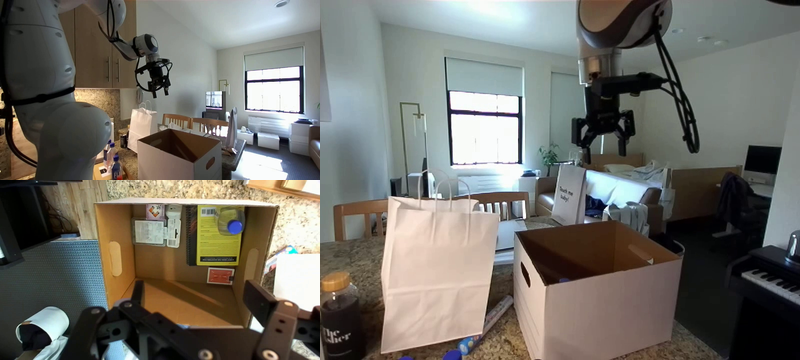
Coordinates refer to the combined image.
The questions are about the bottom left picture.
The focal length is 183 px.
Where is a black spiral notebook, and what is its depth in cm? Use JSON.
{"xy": [191, 237], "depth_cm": 64.7}
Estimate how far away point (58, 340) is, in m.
1.976
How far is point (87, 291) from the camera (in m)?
1.939
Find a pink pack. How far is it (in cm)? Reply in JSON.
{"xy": [155, 211], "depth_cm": 58.2}
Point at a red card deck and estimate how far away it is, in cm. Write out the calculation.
Location: (219, 275)
Edges: (207, 275), (233, 277)
Span in the image = √((233 − 207)² + (277 − 275)²) = 26 px
Actual span ≈ 9.2 cm
Distance from the camera = focal length × actual span / span in the image = 183 × 9.2 / 26 = 64.8 cm
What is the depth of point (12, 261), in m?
1.059
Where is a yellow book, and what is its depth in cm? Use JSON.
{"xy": [217, 249], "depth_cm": 61.8}
